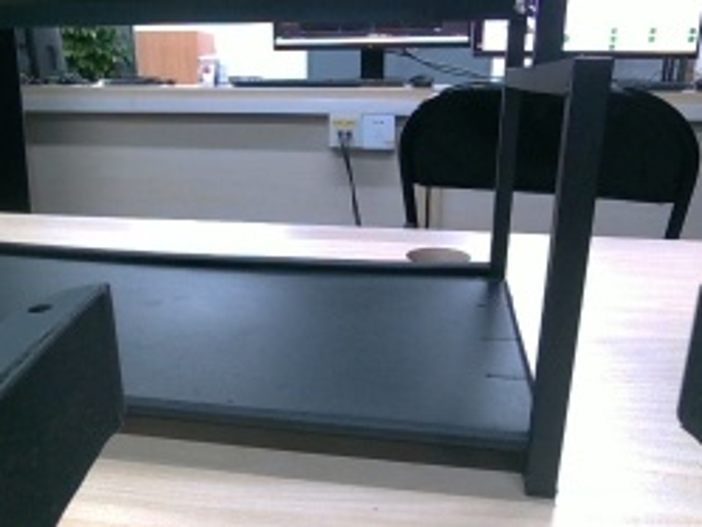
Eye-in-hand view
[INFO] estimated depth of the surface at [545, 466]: 20.1 cm
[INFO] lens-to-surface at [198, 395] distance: 24.1 cm
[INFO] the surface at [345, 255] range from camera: 47.6 cm
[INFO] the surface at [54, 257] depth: 41.8 cm
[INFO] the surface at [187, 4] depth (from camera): 33.7 cm
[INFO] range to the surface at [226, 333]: 29.8 cm
